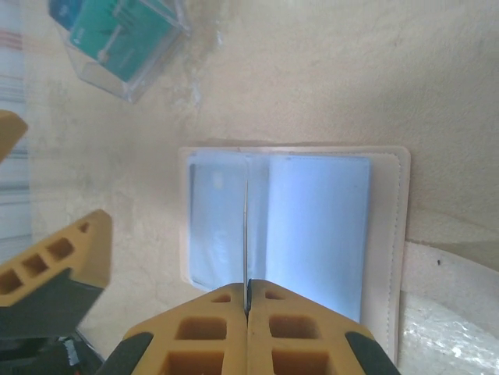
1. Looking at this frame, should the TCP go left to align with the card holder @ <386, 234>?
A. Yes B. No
B
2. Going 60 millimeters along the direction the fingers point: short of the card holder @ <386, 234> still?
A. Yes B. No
B
